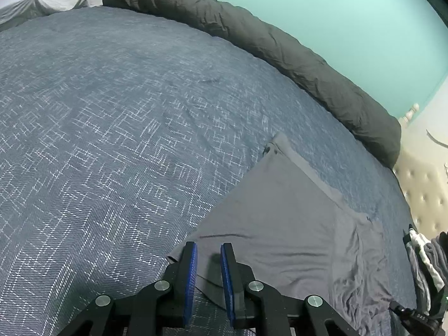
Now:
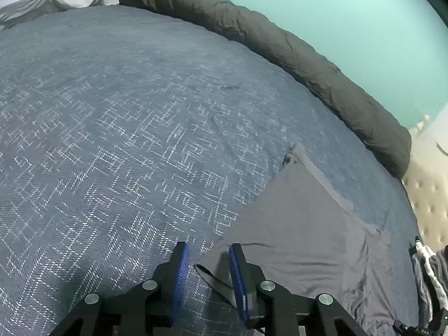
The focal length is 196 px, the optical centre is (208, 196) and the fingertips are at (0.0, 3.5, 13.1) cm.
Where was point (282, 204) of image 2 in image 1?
[262, 195]
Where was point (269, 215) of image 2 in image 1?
[248, 205]
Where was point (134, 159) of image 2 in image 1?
[107, 155]
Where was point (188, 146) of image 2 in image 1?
[162, 140]
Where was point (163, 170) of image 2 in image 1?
[135, 164]
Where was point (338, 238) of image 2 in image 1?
[326, 228]
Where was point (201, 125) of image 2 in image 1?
[176, 118]
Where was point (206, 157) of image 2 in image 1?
[179, 149]
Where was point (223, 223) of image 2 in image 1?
[197, 215]
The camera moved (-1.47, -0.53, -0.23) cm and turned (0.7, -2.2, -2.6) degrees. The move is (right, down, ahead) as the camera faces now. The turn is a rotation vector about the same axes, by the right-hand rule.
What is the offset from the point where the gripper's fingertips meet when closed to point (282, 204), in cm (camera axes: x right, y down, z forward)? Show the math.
Match in image 1: (262, 195)
Lens distortion: too large to triangulate
Depth: about 19.2 cm
Right of the camera: about 7.6 cm
Down from the camera: about 0.9 cm
From the fingertips = (right, down, depth) - fingertips = (7.6, 0.9, 19.2) - (0.0, 3.5, 13.1) = (7.6, -2.6, 6.1) cm
Between the fingers? no
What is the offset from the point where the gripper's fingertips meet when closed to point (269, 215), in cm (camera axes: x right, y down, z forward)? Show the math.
Match in image 1: (248, 205)
Lens distortion: too large to triangulate
Depth: about 17.6 cm
Right of the camera: about 5.7 cm
Down from the camera: about 1.8 cm
From the fingertips = (right, down, depth) - fingertips = (5.7, 1.8, 17.6) - (0.0, 3.5, 13.1) = (5.7, -1.7, 4.5) cm
Between the fingers? no
